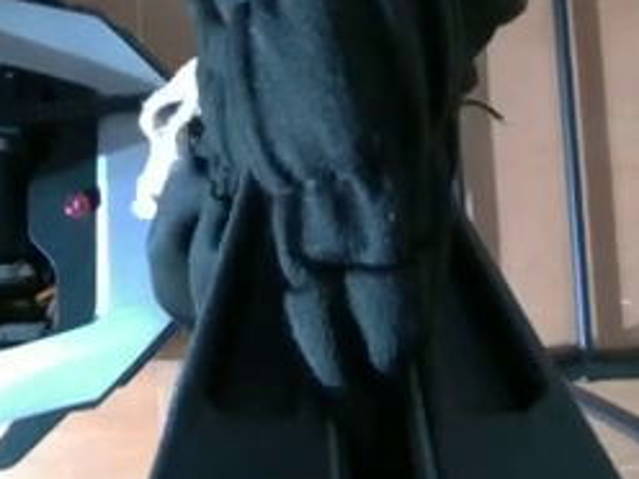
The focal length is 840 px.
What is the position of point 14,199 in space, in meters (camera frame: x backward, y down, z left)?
(-0.978, -0.048, 0.366)

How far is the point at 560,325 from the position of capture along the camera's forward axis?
1.201m

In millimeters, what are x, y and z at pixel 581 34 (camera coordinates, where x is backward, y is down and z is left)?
(-1193, -294, -373)

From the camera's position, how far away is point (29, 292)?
1.047 metres

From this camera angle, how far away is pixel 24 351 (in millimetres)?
940

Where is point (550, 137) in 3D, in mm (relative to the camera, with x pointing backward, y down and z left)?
(-1198, -147, -328)

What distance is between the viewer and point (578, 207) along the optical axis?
1.195 m

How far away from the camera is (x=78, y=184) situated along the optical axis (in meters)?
0.943

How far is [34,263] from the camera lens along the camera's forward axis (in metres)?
1.018

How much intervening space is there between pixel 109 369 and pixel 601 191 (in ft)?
2.361

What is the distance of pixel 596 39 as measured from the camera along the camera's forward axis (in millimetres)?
1194

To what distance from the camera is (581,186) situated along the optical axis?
3.923ft

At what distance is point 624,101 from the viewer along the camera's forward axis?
3.926ft
